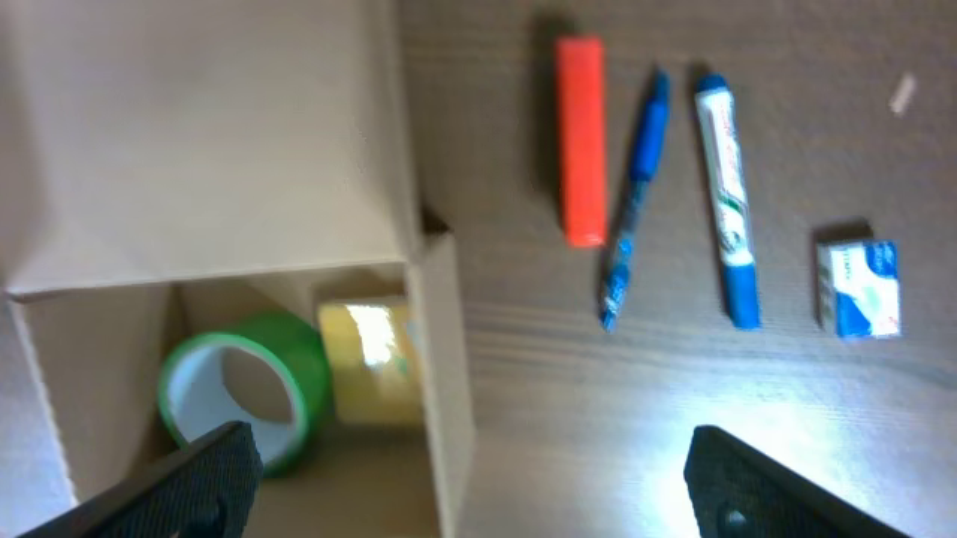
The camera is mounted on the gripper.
If you stood opposite the camera facing the lens, which side is the green tape roll located at (274, 335) on, right or left?
Right.
In 'from the camera, the blue cap located at (739, 274) is on the ___ of the green tape roll located at (274, 335)', which option is incorrect, left or right?
Left.
Which way should the camera pan to bring the blue cap located at (739, 274) to the middle of the frame: left or right?
Right.
